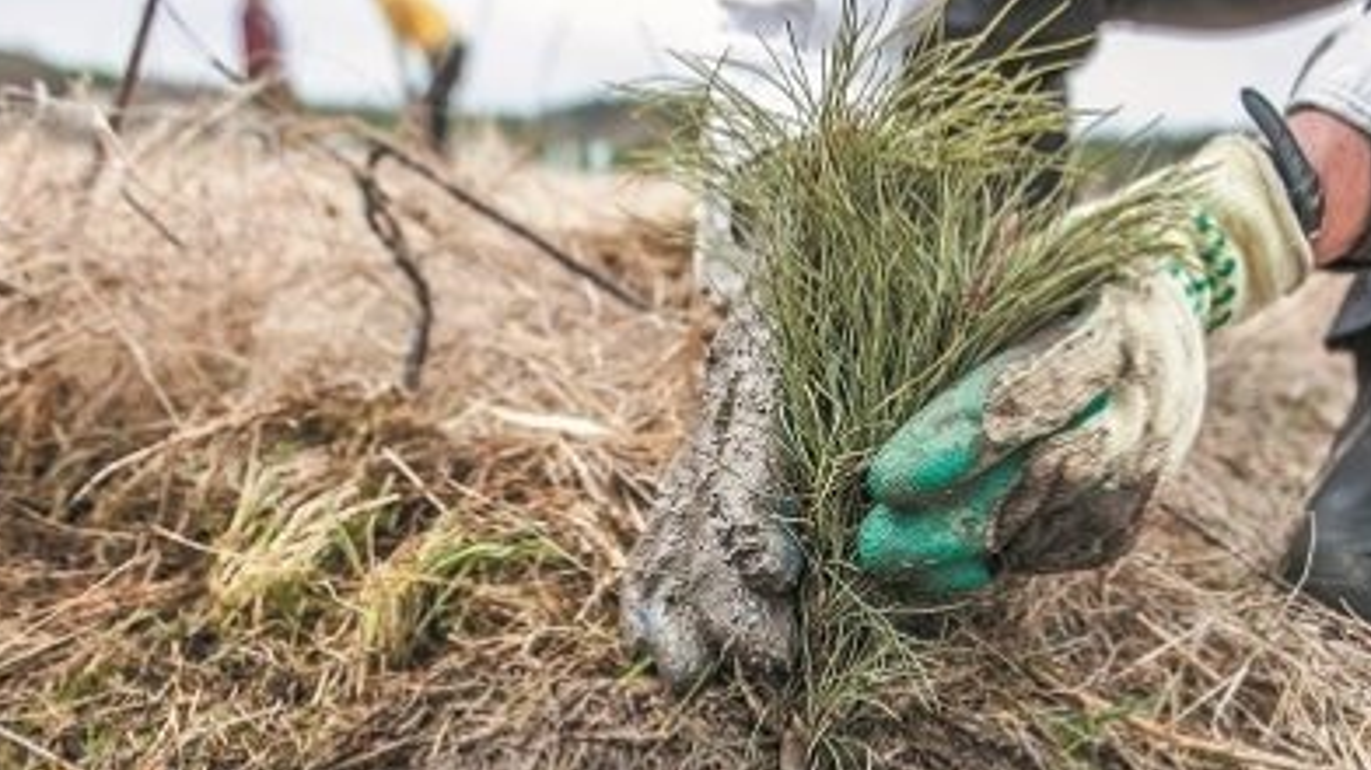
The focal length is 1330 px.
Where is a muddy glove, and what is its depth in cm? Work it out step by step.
Position in the image: (722, 509)
Endpoints: (704, 673), (729, 232)
Size in the image = √((729 - 704)² + (673 - 232)²) = 442 px
Physical size ≈ 16.1 cm
Distance from the camera = focal length · physical size / size in the image = 1330 · 16.1 / 442 = 48.4 cm
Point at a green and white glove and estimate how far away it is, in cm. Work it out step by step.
Position in the image: (1085, 400)
Endpoints: (897, 589), (1309, 176)
Size in the image = √((1309 - 897)² + (589 - 176)²) = 583 px
Physical size ≈ 21.6 cm
Distance from the camera = focal length · physical size / size in the image = 1330 · 21.6 / 583 = 49.3 cm
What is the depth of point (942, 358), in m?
0.498
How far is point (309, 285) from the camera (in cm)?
83.3
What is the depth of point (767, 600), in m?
0.487
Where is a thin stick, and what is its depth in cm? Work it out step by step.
Position in the image: (508, 222)
Endpoints: (372, 141), (648, 306)
Size in the image = √((648 - 372)² + (306 - 141)²) = 322 px
Physical size ≈ 19.1 cm
Distance from the camera = focal length · physical size / size in the image = 1330 · 19.1 / 322 = 78.9 cm
